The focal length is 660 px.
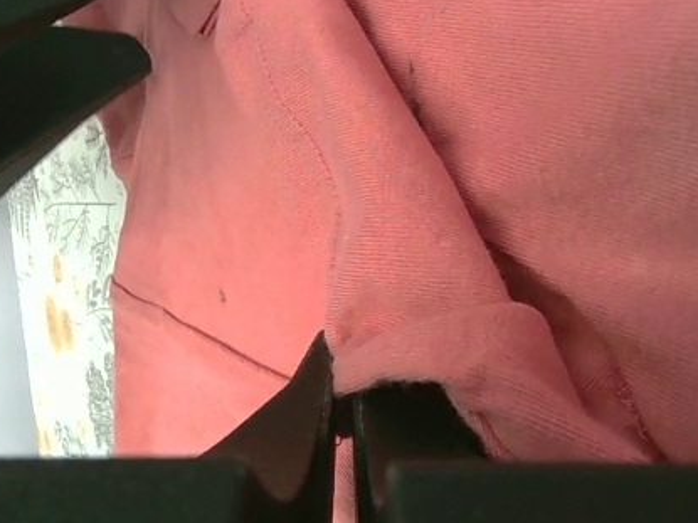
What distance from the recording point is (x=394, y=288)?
0.111 m

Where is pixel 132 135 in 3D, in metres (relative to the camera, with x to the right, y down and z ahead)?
(-0.080, -0.046, 0.243)

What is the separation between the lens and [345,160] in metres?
0.123

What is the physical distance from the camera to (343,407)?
0.106 meters

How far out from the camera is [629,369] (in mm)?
98

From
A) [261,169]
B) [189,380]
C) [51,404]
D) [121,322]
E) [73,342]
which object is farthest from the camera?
[51,404]

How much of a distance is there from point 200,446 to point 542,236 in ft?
0.516

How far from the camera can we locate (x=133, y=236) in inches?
9.45

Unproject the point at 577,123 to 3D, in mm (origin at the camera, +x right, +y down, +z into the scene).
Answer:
(34, -21, 99)

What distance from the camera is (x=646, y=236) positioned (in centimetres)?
9.3

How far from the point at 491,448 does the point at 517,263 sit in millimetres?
33

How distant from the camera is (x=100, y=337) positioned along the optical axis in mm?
356

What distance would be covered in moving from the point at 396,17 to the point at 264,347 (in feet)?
0.317

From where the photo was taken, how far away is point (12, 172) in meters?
0.195

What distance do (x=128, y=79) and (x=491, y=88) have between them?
0.410ft

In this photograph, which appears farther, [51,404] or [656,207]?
[51,404]

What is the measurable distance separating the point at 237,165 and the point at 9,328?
19.65 inches

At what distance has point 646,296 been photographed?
94mm

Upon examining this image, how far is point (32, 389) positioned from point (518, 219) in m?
0.550

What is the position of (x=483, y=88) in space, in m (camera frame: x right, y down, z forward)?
(0.023, -0.030, 0.113)

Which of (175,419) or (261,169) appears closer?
(261,169)

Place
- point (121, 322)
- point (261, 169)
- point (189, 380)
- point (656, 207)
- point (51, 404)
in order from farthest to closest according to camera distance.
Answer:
point (51, 404) > point (121, 322) > point (189, 380) > point (261, 169) > point (656, 207)

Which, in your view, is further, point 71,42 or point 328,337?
point 71,42
